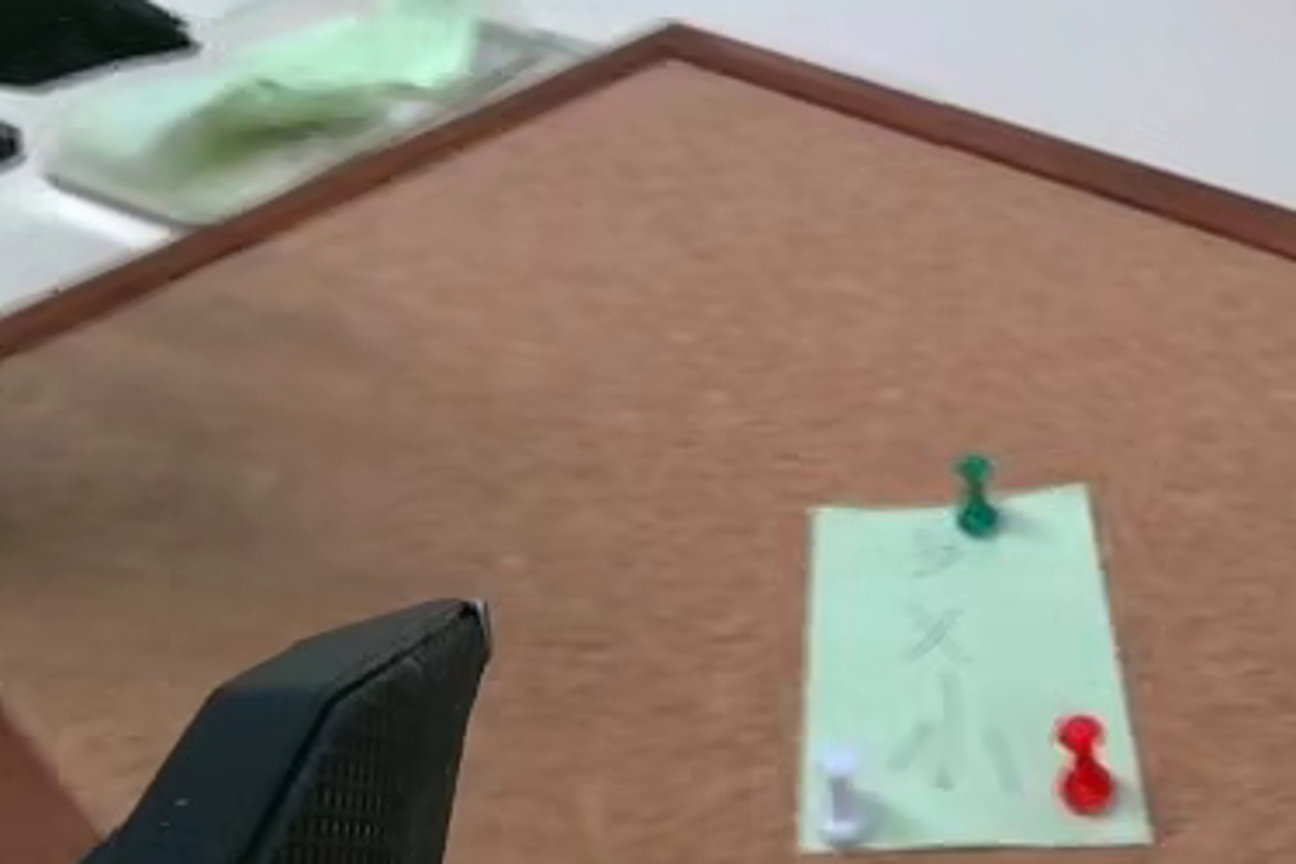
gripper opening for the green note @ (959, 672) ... 5.0 cm.
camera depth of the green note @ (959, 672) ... 21.9 cm.
